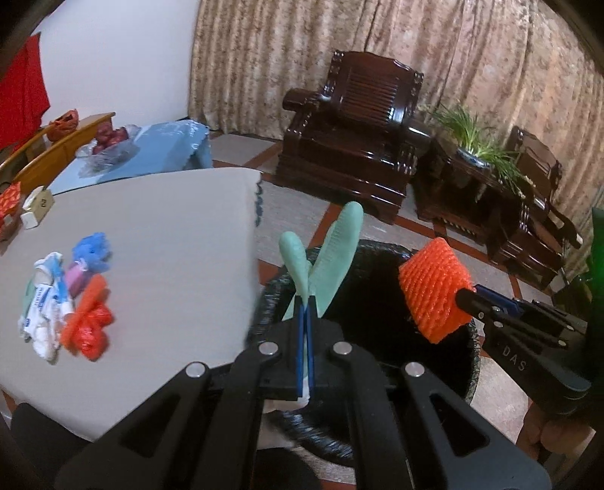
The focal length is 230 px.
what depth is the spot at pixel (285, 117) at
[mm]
1946mm
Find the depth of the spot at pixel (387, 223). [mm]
1337mm
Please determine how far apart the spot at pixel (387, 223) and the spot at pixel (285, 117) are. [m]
1.409m
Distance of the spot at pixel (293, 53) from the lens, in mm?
1501mm
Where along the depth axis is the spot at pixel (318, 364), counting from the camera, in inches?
3.0in
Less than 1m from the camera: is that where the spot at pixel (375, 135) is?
no
